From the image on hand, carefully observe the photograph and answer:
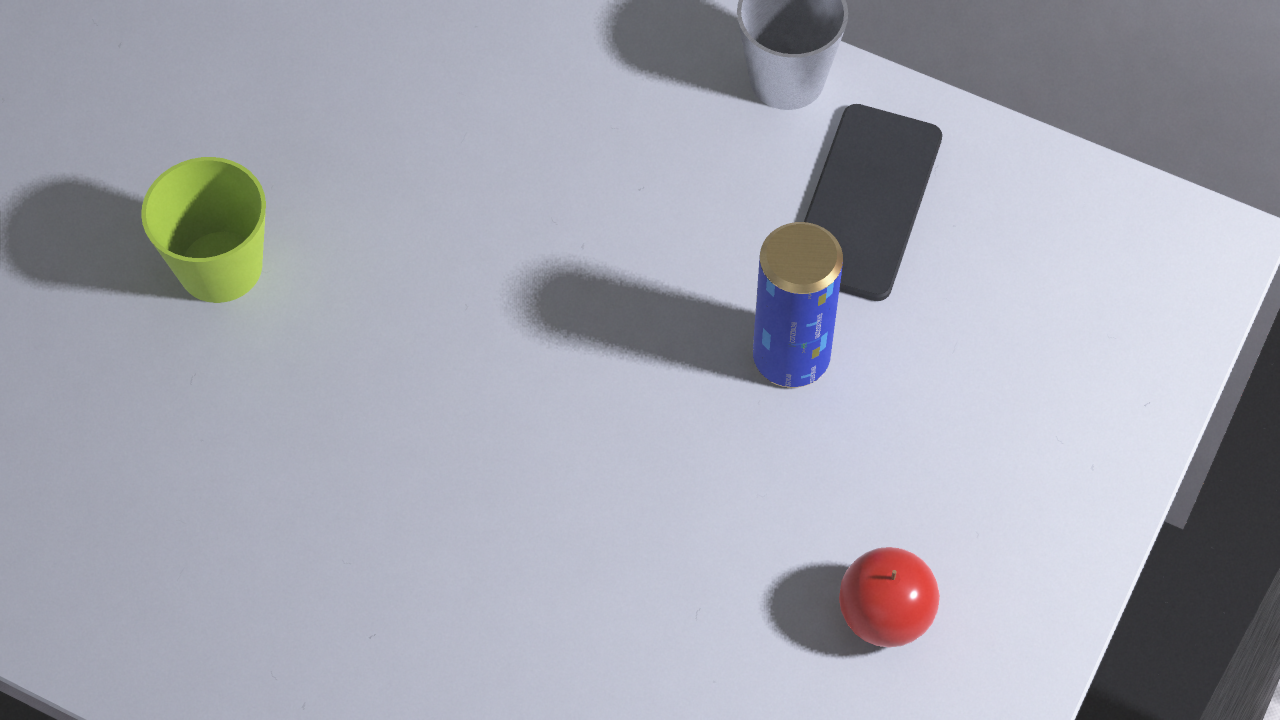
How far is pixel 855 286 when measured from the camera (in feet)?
5.70

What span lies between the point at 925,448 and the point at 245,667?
0.47m

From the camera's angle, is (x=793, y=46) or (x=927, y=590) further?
(x=793, y=46)

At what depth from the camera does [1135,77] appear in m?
2.09

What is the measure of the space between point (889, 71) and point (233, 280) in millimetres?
498

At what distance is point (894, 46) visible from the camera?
87.24 inches

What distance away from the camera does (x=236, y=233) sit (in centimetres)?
176.4

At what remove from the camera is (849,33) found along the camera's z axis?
223.2cm

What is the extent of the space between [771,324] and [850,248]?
0.14 meters

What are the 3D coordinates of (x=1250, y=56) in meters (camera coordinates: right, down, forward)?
(0.484, -0.241, 2.003)

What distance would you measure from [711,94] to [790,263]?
264 millimetres

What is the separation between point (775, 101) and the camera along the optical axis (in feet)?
5.94

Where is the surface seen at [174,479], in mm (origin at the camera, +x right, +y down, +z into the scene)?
(-309, 79, 1677)

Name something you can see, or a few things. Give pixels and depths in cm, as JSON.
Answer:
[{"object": "can", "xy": [796, 303], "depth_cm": 160.6}, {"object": "cup", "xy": [790, 36], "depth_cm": 183.0}]

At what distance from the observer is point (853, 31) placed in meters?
2.23

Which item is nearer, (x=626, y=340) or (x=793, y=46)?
(x=626, y=340)

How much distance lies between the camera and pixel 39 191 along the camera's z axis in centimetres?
178.7
